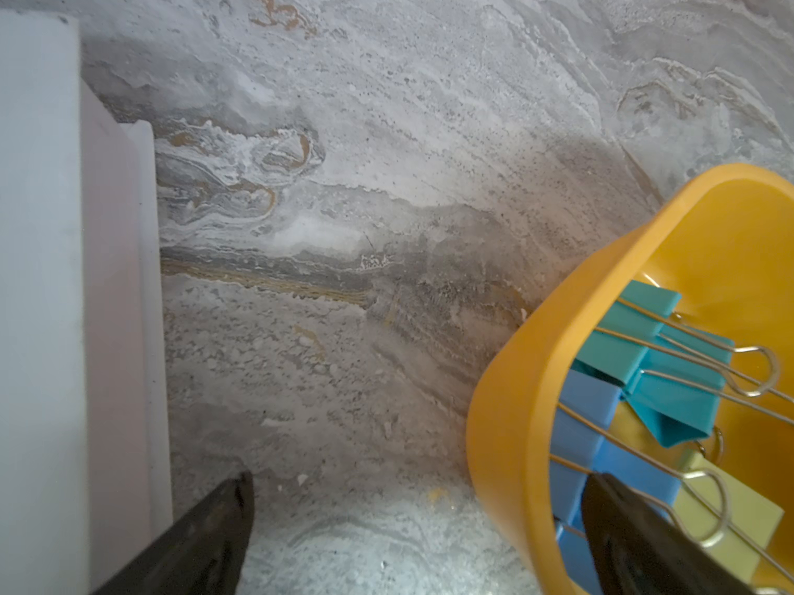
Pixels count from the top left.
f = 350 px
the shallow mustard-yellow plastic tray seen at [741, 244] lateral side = right
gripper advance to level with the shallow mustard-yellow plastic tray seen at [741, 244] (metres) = 0.06
